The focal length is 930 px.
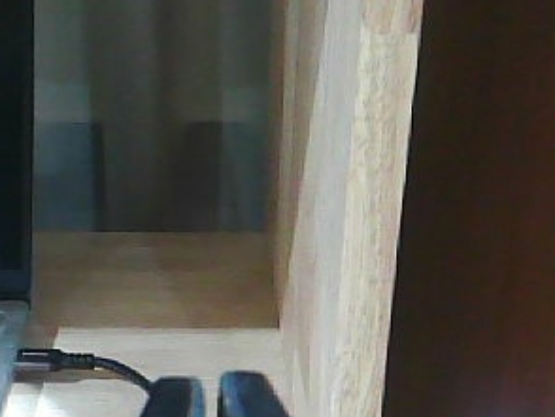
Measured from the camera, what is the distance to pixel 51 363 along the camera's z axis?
0.44 m

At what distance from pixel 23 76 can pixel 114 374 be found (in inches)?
6.80

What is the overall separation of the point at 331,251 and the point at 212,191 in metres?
0.41

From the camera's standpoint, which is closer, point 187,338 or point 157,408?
point 157,408

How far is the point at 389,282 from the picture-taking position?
0.30 m

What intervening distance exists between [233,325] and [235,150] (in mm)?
241

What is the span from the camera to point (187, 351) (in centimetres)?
47.9

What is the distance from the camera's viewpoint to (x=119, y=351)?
0.48 metres

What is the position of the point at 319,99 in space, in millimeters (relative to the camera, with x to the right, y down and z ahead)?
(16, -41, 349)

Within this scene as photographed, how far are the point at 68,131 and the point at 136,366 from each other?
0.28 metres

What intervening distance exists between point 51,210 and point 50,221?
0.48 inches

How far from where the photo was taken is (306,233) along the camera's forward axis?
1.250 feet

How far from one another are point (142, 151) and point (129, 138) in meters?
0.01

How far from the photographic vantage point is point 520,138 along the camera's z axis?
48.8cm

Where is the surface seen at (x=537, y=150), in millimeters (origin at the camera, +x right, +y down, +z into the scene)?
(126, -28, 467)

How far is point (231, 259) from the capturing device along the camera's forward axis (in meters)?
0.58

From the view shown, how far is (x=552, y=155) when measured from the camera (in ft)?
1.48

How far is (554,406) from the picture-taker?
446 mm

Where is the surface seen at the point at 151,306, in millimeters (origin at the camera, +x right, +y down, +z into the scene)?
(-71, 56, 522)
